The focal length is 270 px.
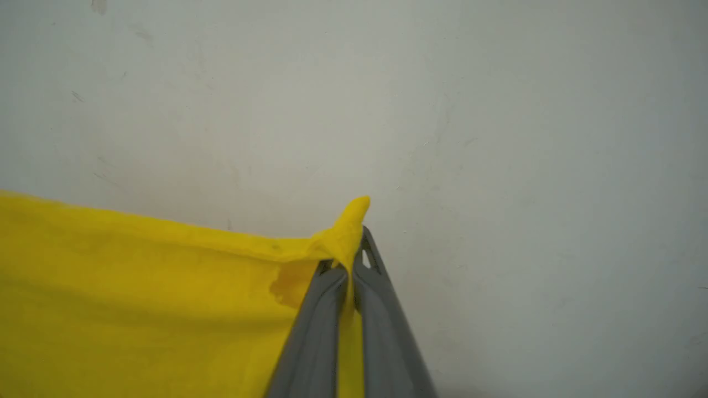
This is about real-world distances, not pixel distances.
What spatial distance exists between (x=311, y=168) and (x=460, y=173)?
0.574 feet

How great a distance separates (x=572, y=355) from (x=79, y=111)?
31.90 inches

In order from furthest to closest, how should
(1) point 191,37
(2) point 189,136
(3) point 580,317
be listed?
(3) point 580,317
(2) point 189,136
(1) point 191,37

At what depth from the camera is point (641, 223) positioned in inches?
13.10

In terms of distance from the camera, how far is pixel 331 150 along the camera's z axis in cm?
31.4

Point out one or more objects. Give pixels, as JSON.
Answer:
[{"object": "garment", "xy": [138, 299]}]

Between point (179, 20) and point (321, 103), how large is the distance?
0.550 ft

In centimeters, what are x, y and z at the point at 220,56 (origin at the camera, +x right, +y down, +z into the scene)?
(-14.2, -15.2, 28.7)

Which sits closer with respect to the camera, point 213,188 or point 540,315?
point 213,188

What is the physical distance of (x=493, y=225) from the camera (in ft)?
1.130

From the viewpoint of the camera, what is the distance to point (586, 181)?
1.028ft

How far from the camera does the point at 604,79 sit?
0.886ft

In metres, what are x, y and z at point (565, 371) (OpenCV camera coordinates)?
(0.377, 0.310, 0.466)

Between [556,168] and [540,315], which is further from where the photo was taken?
[540,315]

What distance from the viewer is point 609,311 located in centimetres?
39.8

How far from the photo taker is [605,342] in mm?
428

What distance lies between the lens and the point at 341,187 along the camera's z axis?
0.332 metres

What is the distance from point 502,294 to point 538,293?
0.051 metres
